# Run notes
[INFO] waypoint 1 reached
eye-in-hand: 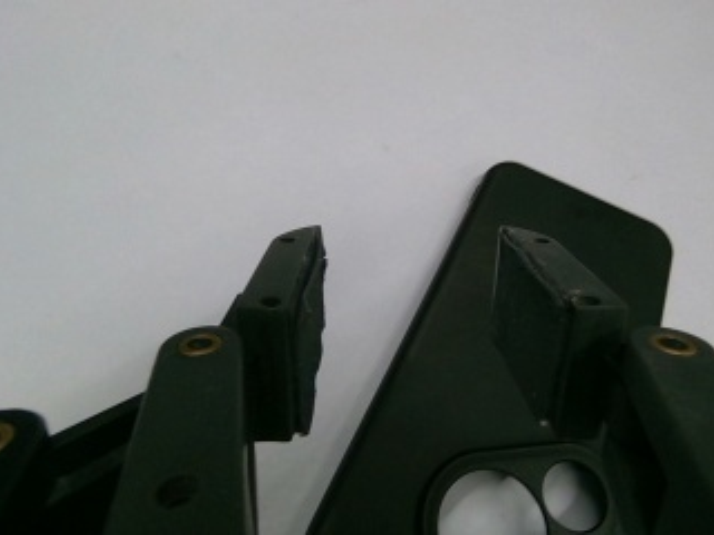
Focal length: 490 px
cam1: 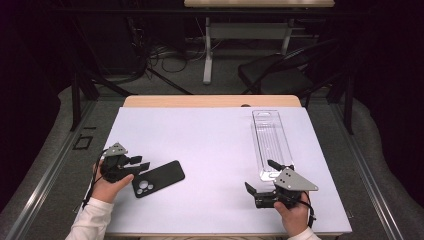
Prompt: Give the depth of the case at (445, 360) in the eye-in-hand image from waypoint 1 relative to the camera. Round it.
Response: 15 cm

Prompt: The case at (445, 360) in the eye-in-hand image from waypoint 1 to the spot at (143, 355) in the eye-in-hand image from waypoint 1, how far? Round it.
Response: 9 cm

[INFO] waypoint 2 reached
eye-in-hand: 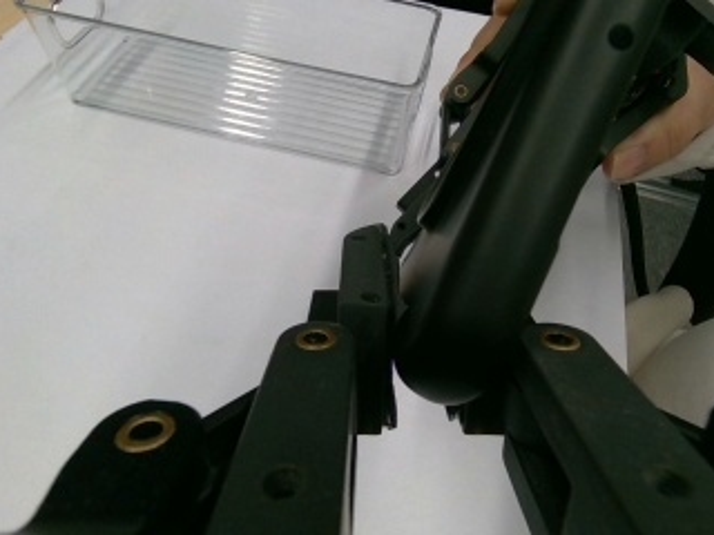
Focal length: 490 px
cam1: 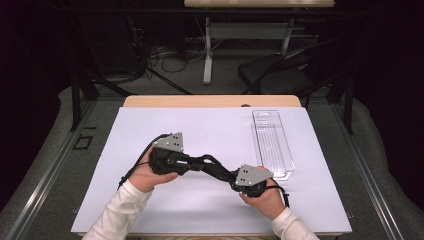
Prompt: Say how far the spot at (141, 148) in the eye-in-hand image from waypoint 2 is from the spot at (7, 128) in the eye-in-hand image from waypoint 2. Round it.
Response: 10 cm

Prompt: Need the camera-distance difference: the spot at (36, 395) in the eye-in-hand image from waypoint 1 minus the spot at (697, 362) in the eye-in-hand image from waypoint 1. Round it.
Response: 7 cm

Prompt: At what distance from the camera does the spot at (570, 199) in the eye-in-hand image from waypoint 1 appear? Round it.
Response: 19 cm

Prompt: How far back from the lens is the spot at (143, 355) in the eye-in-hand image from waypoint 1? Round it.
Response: 15 cm

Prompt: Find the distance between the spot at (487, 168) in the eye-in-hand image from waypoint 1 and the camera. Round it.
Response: 21 cm

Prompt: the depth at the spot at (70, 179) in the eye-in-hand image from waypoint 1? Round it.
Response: 18 cm

